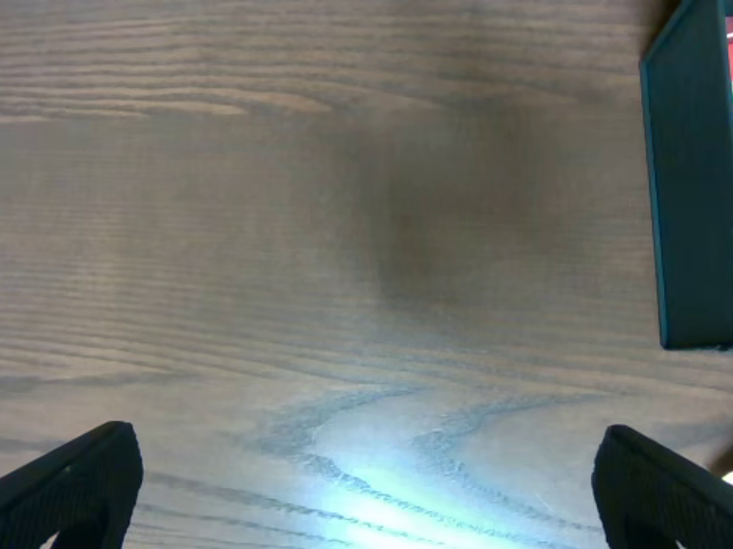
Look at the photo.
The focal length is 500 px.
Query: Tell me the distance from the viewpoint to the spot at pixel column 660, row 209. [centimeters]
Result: 28.7cm or so.
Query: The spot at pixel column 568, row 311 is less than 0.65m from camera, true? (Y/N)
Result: Y
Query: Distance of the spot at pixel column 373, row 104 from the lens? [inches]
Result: Estimated at 13.0in.
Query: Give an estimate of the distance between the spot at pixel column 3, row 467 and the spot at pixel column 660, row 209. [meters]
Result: Around 0.447m, point to point.
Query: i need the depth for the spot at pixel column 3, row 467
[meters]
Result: The spot at pixel column 3, row 467 sits about 0.326m away.
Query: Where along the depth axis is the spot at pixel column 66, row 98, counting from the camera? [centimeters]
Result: Roughly 36.5cm.
